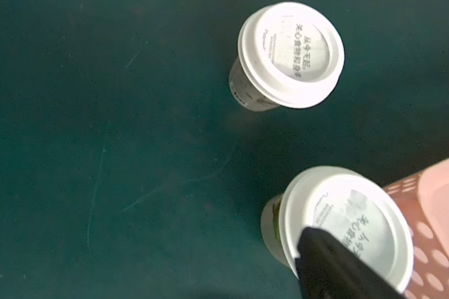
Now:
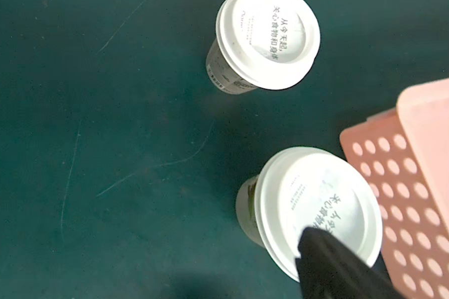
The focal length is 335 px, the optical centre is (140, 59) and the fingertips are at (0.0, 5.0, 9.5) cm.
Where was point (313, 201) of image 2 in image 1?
[339, 221]
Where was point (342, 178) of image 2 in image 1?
[370, 199]
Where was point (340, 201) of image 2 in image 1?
[368, 223]
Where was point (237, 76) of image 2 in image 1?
[260, 94]
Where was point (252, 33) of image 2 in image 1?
[274, 51]
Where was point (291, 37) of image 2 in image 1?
[314, 55]
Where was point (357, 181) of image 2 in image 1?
[387, 204]
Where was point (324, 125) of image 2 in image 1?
[350, 144]
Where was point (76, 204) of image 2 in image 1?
[102, 218]
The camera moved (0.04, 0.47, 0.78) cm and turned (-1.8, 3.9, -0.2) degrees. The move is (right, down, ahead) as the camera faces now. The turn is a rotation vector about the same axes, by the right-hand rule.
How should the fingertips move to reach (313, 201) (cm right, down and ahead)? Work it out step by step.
Match in image 1: (339, 221)
Lens distortion: small
Without the rotation = (339, 221) rotated by (1.8, -3.9, 0.2) degrees = (306, 203)
Shift in x = 306 - 313 = -7 px, too small to triangulate
Estimated depth: about 19.6 cm
Right of the camera: about 10.2 cm
Down from the camera: about 7.8 cm
From the fingertips = (right, down, depth) - fingertips = (10.2, 7.8, 19.6) - (0.0, 5.0, 9.5) = (10.2, 2.8, 10.1) cm
Between the fingers? no
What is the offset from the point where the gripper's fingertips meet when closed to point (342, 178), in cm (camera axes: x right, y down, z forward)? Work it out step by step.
Match in image 1: (370, 199)
Lens distortion: small
Without the rotation = (370, 199) rotated by (1.8, -3.9, 0.2) degrees = (335, 182)
Shift in x = 335 - 342 = -7 px, too small to triangulate
Estimated depth: about 20.0 cm
Right of the camera: about 12.1 cm
Down from the camera: about 6.7 cm
From the fingertips = (right, down, depth) - fingertips = (12.1, 6.7, 20.0) - (0.0, 5.0, 9.5) = (12.1, 1.7, 10.5) cm
Between the fingers? no
